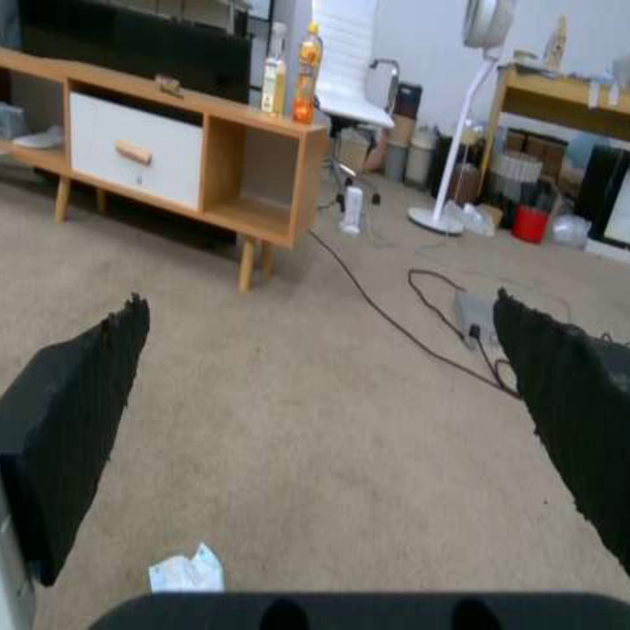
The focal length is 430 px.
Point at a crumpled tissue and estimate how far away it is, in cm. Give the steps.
Position in the image: (187, 571)
Endpoints: (149, 568), (222, 567)
Span in the image = √((222 - 149)² + (568 - 567)²) = 73 px
Physical span ≈ 9.6 cm
Depth = focal length × physical span / span in the image = 430 × 9.6 / 73 = 56.5 cm
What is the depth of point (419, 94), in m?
3.431
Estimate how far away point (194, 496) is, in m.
0.678
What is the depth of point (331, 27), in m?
2.694
